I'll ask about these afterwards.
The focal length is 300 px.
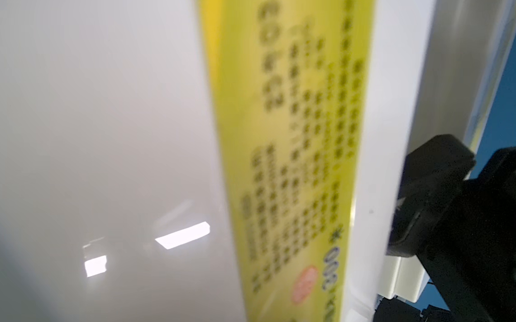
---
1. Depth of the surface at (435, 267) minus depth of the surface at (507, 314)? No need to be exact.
26 mm.
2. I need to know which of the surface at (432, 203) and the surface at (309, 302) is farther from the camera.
The surface at (432, 203).
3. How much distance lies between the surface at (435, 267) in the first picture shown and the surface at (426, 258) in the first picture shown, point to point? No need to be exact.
6 mm.
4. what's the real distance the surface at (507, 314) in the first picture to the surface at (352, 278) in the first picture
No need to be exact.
91 mm.
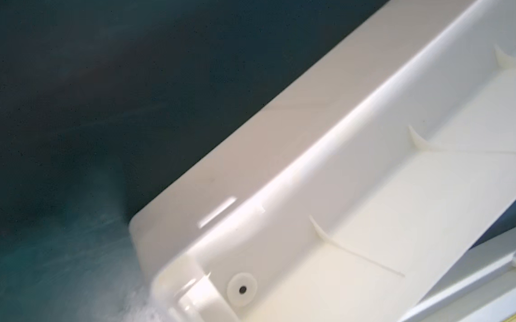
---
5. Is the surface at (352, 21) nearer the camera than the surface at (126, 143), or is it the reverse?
The surface at (126, 143).
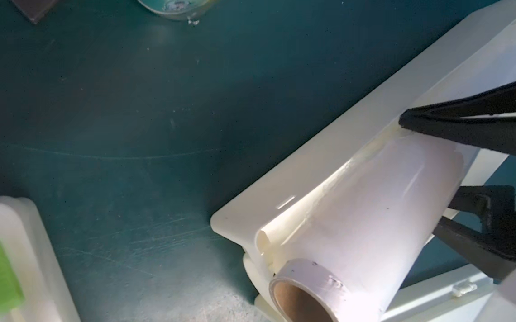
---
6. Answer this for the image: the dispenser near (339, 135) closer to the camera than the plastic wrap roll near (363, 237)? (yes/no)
No.
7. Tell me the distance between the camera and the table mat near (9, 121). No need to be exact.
144 mm.
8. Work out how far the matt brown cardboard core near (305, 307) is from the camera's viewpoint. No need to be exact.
150 mm.
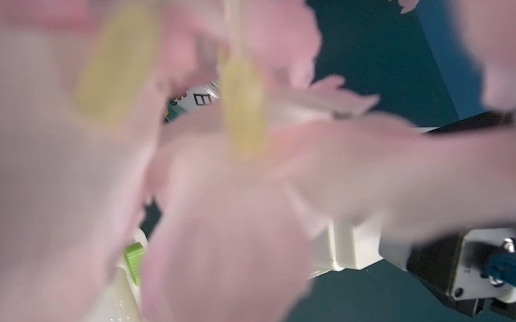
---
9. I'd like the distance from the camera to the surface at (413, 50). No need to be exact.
596 mm.
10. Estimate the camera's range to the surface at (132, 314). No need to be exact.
161 mm.
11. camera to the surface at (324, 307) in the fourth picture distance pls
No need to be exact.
331 mm.
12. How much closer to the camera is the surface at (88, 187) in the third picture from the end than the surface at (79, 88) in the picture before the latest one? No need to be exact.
41 mm.
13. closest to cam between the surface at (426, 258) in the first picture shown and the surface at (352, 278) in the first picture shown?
The surface at (352, 278) in the first picture shown.
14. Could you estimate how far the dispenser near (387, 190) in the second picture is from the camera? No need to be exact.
194 mm.
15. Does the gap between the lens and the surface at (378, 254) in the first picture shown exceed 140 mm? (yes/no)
No.
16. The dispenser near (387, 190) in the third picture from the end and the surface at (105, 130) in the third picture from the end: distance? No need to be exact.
159 mm.
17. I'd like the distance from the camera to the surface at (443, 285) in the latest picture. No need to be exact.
128 mm.
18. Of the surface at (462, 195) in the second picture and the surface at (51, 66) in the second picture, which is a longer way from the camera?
The surface at (462, 195) in the second picture.
